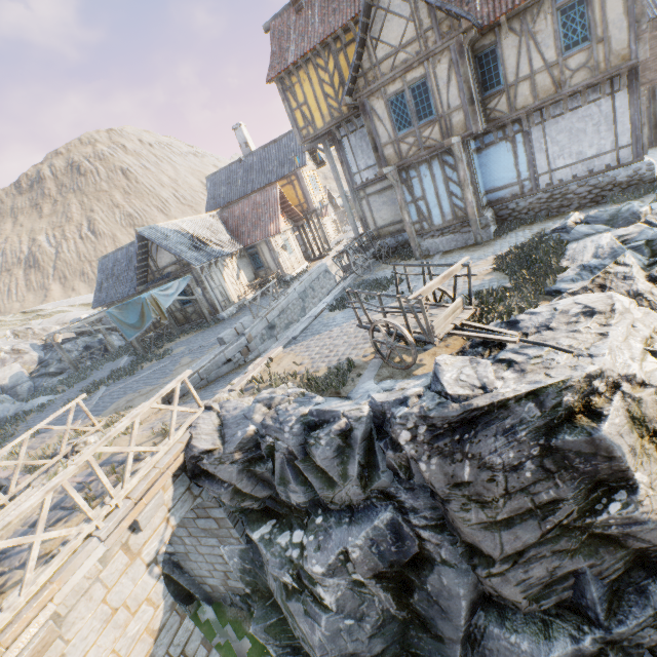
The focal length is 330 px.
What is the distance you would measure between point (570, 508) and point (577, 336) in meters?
2.64

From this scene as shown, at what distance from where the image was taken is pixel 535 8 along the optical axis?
1059cm

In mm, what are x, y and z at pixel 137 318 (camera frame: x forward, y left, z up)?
(16688, 9726, 495)

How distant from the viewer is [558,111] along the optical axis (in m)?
11.9

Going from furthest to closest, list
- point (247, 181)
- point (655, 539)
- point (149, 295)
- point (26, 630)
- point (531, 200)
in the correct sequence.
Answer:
point (247, 181) → point (149, 295) → point (531, 200) → point (655, 539) → point (26, 630)

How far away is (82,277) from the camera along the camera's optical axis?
6738 centimetres

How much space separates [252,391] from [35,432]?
10.7 meters

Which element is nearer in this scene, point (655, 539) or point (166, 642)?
point (655, 539)

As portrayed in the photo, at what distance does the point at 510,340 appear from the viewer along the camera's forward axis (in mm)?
5430

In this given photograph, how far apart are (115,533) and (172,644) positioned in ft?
9.15

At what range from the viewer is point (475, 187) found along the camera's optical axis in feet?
42.4

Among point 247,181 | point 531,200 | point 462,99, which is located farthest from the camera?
point 247,181

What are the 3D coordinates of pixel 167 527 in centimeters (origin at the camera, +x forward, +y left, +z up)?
(687, 336, -415)

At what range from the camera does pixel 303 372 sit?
866cm

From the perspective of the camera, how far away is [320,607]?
6465 millimetres

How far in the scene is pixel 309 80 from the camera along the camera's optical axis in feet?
50.3

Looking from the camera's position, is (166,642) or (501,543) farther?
(166,642)

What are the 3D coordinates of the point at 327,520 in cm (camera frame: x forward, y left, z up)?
(659, 1, -386)

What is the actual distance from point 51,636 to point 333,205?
138 feet

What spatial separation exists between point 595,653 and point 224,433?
767 centimetres

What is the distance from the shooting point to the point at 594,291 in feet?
21.0

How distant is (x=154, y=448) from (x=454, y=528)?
19.4ft

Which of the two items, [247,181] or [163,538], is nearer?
[163,538]
